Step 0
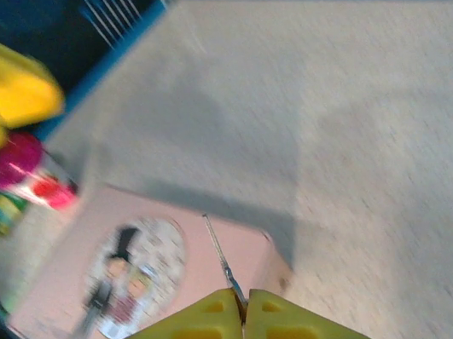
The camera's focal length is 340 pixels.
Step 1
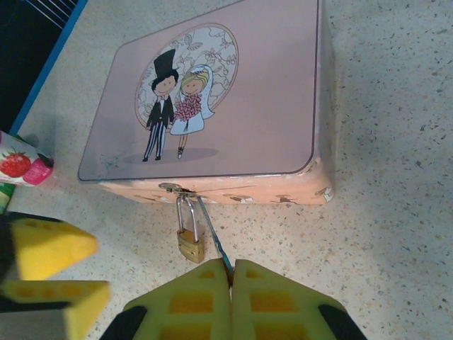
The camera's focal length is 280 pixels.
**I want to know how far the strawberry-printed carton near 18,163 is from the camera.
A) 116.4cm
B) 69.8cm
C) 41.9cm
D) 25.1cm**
C

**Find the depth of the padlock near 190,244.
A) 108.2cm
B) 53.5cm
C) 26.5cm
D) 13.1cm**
C

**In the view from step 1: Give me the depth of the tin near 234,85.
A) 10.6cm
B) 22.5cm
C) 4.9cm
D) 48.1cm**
B

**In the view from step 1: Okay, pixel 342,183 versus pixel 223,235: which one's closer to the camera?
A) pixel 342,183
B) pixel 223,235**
A

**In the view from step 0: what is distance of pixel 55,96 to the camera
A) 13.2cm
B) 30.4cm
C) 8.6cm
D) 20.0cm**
D

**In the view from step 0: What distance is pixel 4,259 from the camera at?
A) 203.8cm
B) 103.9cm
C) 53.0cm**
C

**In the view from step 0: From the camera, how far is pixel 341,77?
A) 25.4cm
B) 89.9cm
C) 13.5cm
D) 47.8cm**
D

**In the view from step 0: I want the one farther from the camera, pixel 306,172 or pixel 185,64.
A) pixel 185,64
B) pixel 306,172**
A

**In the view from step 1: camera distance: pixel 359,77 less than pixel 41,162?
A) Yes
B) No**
A

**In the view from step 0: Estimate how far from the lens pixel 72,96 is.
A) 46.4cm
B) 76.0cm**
B

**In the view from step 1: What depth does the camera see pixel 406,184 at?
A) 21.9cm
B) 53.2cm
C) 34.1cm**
A

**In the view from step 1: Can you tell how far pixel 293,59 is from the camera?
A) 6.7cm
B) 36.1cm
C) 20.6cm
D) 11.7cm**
C

